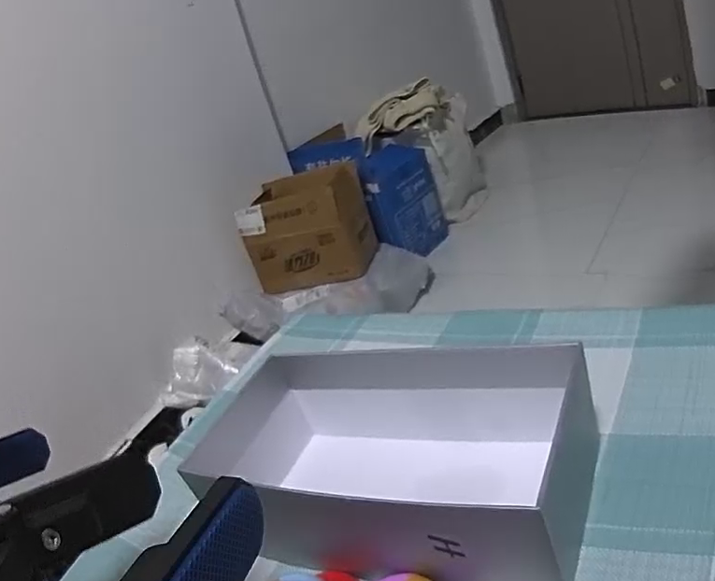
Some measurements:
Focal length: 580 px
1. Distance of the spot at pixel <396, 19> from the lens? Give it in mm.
1903 millimeters
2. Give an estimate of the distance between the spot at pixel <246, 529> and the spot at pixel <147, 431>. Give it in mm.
1177 millimeters
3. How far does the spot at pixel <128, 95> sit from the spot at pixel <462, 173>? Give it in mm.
998 millimeters
